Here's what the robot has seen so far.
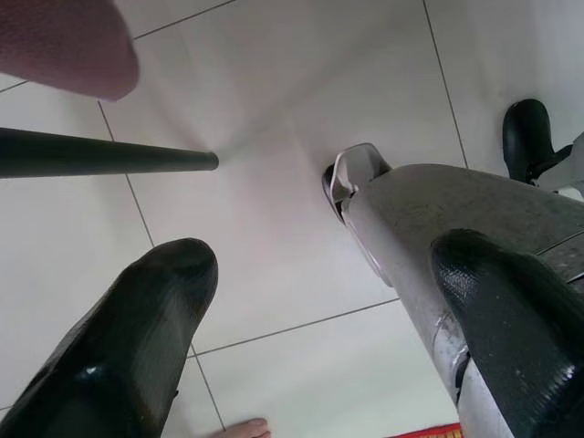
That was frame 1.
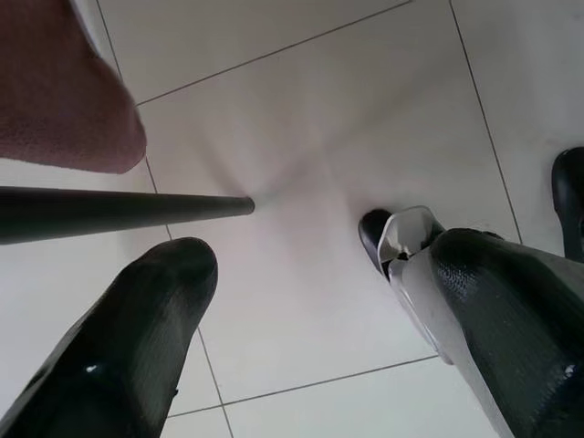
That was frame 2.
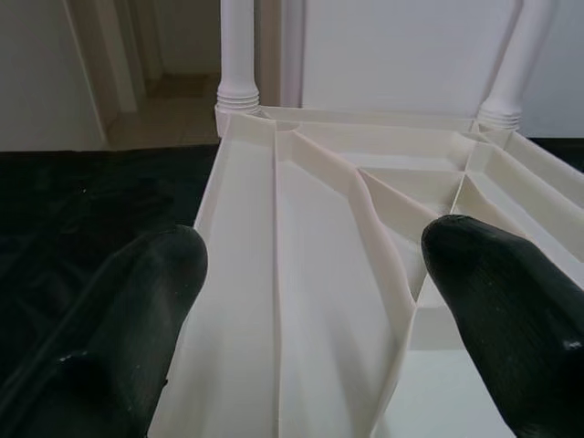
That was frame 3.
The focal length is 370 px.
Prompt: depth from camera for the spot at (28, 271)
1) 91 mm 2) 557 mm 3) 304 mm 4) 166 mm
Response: 3

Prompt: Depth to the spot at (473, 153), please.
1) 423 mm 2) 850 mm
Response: 1

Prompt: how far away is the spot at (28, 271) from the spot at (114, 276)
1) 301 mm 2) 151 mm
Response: 1

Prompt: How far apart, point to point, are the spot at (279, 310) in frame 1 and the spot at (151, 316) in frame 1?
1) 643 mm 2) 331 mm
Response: 1

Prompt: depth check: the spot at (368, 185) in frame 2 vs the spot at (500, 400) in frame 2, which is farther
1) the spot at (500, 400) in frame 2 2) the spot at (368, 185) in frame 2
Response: 2

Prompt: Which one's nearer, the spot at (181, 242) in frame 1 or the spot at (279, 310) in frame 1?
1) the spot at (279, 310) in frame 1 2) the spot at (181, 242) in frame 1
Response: 2

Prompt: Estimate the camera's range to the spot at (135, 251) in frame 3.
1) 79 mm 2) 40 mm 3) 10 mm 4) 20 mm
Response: 1

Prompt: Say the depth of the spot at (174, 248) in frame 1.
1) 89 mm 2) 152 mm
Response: 1

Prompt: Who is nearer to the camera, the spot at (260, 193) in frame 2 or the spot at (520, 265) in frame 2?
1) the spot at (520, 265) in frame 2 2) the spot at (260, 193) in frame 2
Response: 1

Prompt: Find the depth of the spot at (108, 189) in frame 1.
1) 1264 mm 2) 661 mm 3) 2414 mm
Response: 2

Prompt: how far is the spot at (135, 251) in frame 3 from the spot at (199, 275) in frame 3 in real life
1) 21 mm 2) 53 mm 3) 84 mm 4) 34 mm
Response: 1

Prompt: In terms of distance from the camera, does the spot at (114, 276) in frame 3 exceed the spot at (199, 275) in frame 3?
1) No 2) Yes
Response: 1

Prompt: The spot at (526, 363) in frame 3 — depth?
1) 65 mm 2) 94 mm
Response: 1

